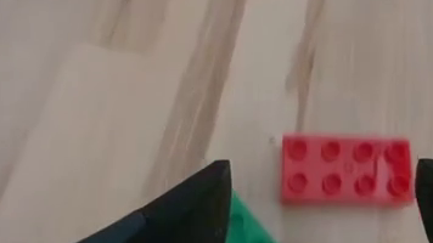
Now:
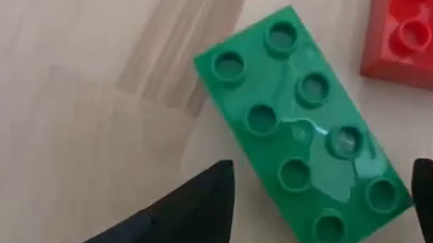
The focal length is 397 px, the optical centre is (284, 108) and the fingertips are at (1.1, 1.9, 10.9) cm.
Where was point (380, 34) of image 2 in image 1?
[282, 182]
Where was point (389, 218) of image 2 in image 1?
out of view
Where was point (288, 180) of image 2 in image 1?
out of view
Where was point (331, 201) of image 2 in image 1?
out of view
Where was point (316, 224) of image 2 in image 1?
out of view
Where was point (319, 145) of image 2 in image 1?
out of view
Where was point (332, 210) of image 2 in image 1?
out of view
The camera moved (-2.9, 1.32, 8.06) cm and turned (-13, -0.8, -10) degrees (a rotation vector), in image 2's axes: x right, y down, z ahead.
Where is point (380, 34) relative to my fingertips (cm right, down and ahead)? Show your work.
Same point in image 1: (282, 182)
Lens distortion: small
Corrected for the turn = (282, 182) rotated by (13, 0.8, 10) degrees = (283, 91)
Shift in x = 283 - 380 = -97 px
Pixels from centre = 283 - 284 = -1 px
Depth = (focal length * move right - pixels from centre * move ahead) / shift = (397 * (-2.9) - (-1) * 8.06) / (-97) = (-1151.3 - (-8.06)) / (-97) = -1143.24 / (-97) = 11.8 cm
Right of the camera = (x - centre x) * depth / focal length = (380 - 284) * 11.8 / 397 = 2.9 cm
Down from the camera = (y - centre y) * depth / focal length = (34 - 108) * 11.8 / 397 = -2.2 cm
Offset = (right, down, depth) - fingertips = (2.9, -2.2, 11.8) - (1.1, 1.9, 10.9) = (1.8, -4.1, 0.9) cm
Is that point where the fingertips would close? no
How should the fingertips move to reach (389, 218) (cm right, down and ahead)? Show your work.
Same point in image 1: out of view, so can't triangulate
Estimated depth: about 10.1 cm
Right of the camera = (x - centre x) * depth / focal length = (389 - 284) * 10.1 / 397 = 2.7 cm
Down from the camera = (y - centre y) * depth / focal length = (218 - 108) * 10.1 / 397 = 2.8 cm
Offset = (right, down, depth) - fingertips = (2.7, 2.8, 10.1) - (1.1, 1.9, 10.9) = (1.6, 0.9, -0.8) cm
Is that point where the fingertips would close? yes
